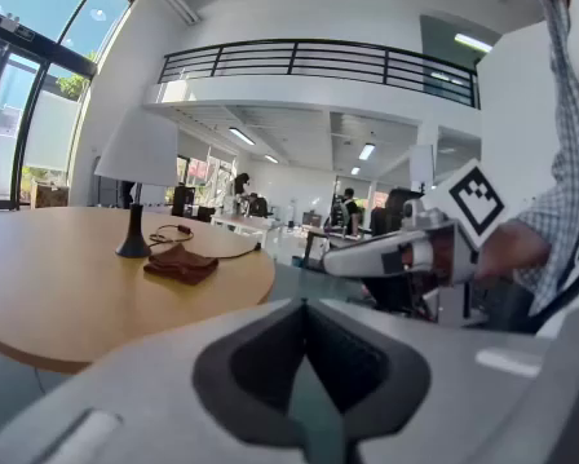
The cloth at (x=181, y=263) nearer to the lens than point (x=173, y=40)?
Yes
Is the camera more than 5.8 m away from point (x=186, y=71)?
No
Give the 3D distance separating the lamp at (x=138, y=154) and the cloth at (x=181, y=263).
0.25 m
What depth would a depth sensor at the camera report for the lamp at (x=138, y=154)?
0.33 m
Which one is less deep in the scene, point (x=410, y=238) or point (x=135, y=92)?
Point (x=410, y=238)
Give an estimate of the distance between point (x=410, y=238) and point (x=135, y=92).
4.68 m
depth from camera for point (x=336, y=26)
2.06 m
